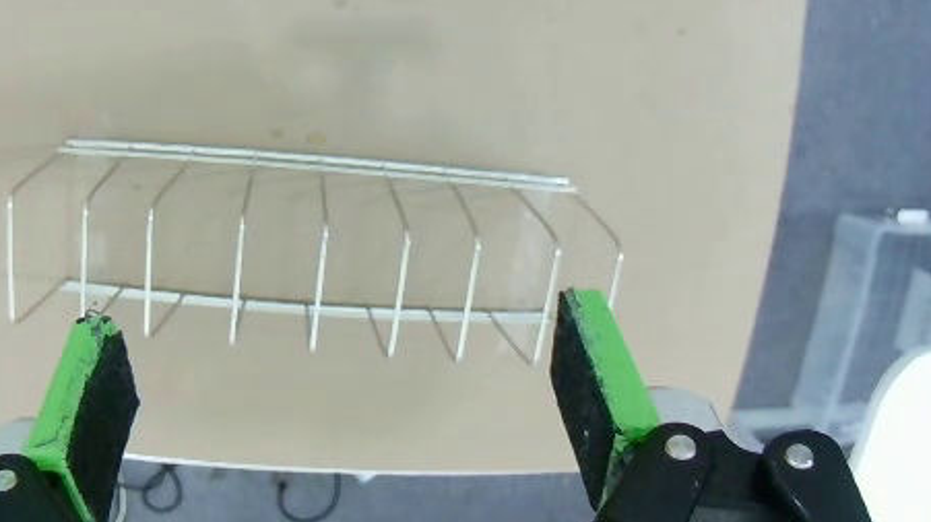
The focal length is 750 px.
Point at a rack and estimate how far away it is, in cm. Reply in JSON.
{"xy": [246, 234], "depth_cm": 43.4}
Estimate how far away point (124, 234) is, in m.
0.431
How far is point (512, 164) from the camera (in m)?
0.433
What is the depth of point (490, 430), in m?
0.458
